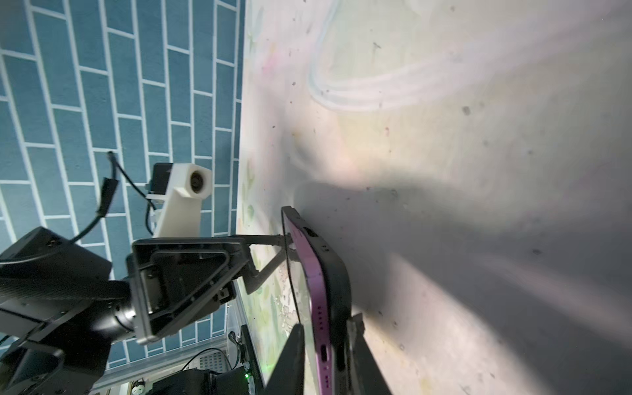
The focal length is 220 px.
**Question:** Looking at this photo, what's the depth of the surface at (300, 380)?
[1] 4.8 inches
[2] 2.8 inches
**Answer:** 2

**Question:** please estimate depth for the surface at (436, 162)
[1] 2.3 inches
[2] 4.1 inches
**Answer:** 2

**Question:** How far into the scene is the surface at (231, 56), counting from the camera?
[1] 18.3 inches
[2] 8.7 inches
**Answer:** 1

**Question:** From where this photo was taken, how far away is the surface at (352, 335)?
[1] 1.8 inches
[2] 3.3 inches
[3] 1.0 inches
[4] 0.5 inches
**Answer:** 2

